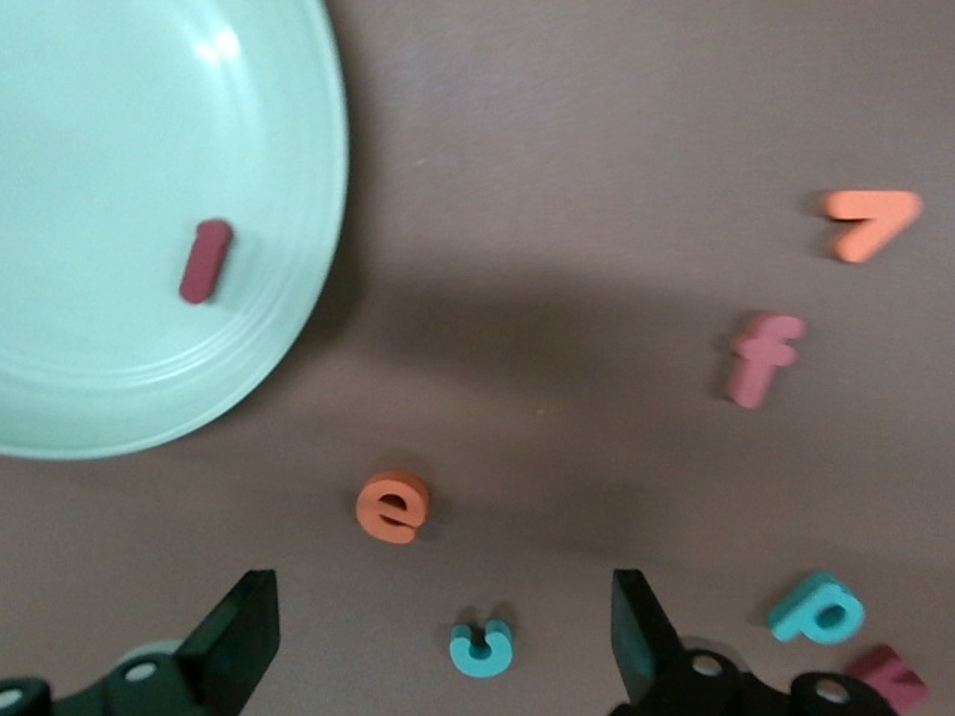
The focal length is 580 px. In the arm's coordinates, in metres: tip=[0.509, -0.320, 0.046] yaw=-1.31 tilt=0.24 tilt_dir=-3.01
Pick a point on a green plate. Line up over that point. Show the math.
Green plate: at (157, 118)
Going straight down, the gripper lands at: (458, 488)
Error right in the picture: about -0.086 m
Error up in the picture: about 0.128 m
Picture right, in the arm's axes = (cos(yaw), sin(yaw)) = (cos(-1.31), sin(-1.31)) = (0.258, -0.966)
Picture up, in the arm's axes = (-sin(yaw), cos(yaw)) = (0.966, 0.258)
Move = error right * picture right + error up * picture up = -0.086 * (0.258, -0.966) + 0.128 * (0.966, 0.258) = (0.101, 0.116) m
Target = tip + move = (0.509, -0.320) + (0.101, 0.116) = (0.610, -0.204) m
Length of the move = sqrt(0.101^2 + 0.116^2) = 0.154 m
Lined up already (within 0.02 m)? 0.154 >= 0.02, so no
